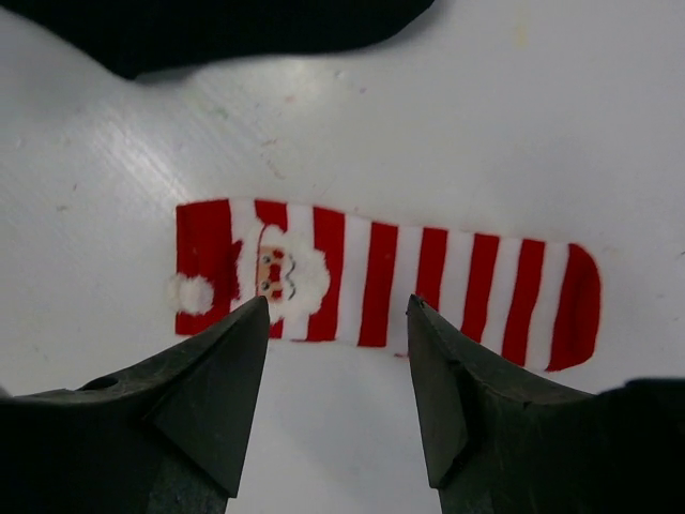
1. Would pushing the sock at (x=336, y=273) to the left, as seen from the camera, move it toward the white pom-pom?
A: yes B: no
A: yes
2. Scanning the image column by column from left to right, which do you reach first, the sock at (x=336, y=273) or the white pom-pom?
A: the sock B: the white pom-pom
B: the white pom-pom
